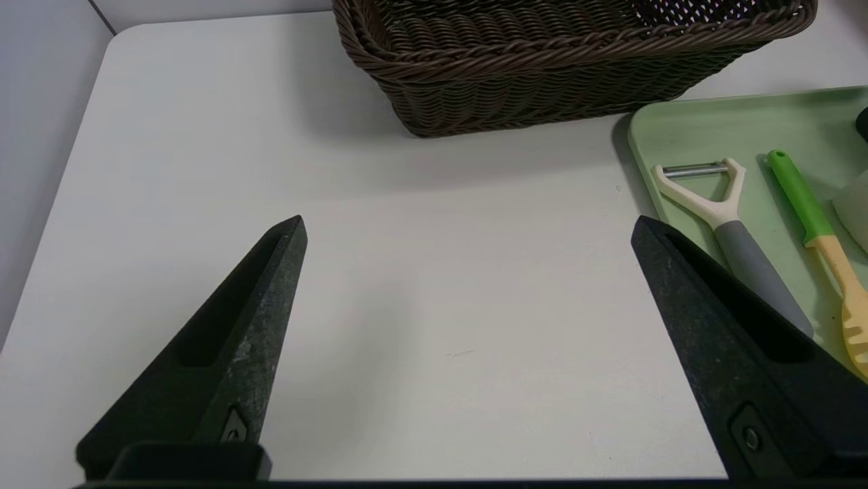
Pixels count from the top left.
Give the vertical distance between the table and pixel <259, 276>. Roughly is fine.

180 mm

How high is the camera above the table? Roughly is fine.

265 mm

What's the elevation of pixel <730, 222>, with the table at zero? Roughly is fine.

16 mm

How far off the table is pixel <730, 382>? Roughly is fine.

182 mm

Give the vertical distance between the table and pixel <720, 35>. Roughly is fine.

95 mm

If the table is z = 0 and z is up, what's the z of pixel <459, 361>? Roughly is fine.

0 mm

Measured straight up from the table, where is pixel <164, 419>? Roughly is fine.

198 mm

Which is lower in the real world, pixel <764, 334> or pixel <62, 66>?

Pixel <62, 66>

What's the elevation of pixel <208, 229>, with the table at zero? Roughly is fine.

0 mm

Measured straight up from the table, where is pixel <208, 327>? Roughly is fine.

188 mm

